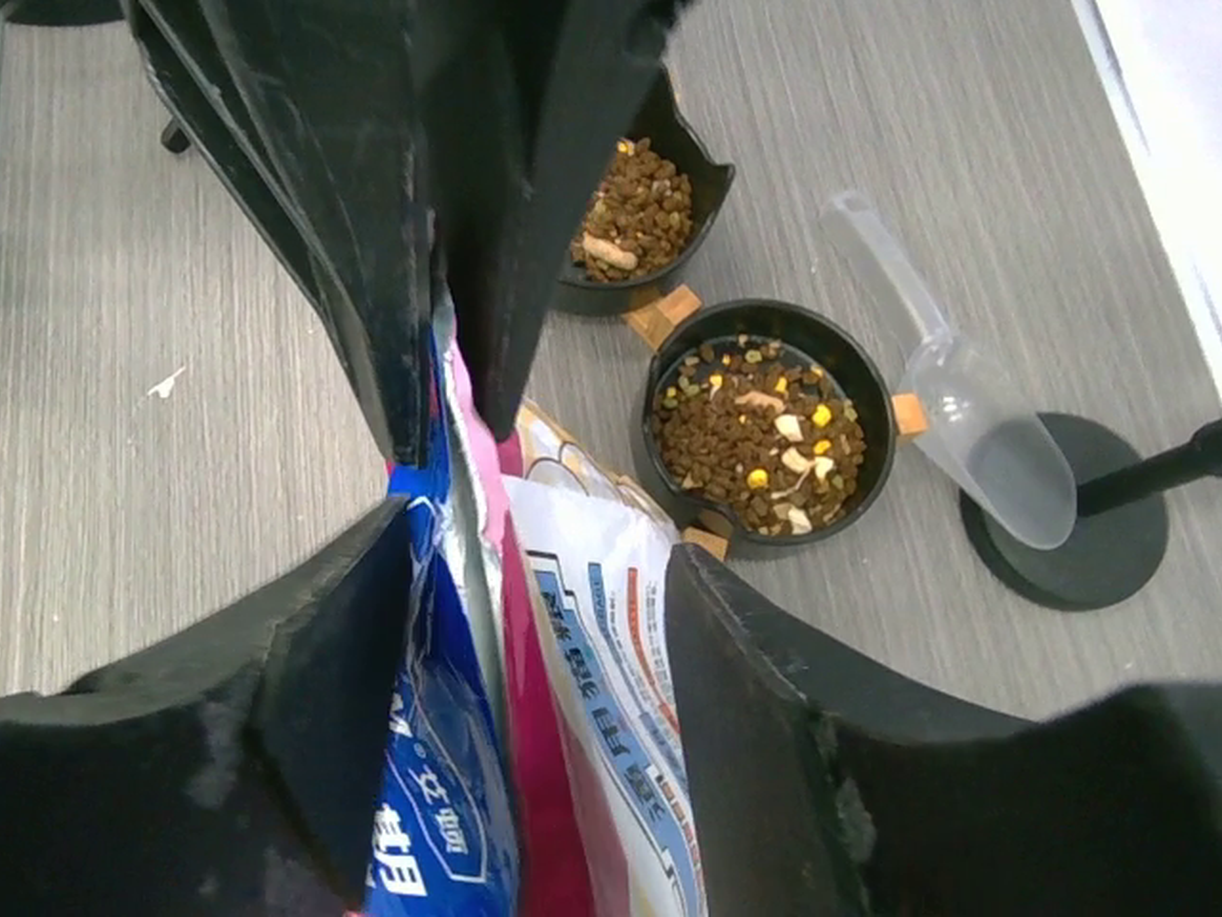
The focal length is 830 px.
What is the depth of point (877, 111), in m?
0.529
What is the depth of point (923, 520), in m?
0.451
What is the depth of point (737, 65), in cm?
53.3
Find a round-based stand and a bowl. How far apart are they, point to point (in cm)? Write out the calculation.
Round-based stand: pixel (1095, 572), depth ≈ 43.2 cm
Bowl: pixel (745, 316), depth ≈ 43.4 cm
Offset across the image ≈ 22.9 cm
Depth offset = 43.4 - 43.2 = 0.2 cm
Distance = sqrt(offset across the image^2 + depth offset^2) = sqrt(22.9^2 + 0.2^2) = 22.9 cm
